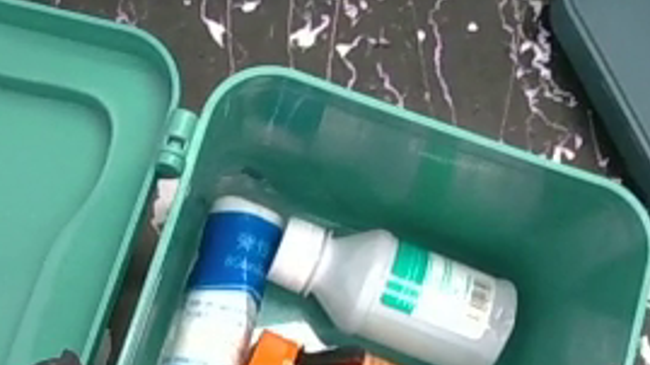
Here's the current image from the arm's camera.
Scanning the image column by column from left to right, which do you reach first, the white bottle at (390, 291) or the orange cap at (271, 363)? The orange cap.
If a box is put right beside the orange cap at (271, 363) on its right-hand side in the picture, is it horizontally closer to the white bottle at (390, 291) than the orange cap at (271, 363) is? Yes.
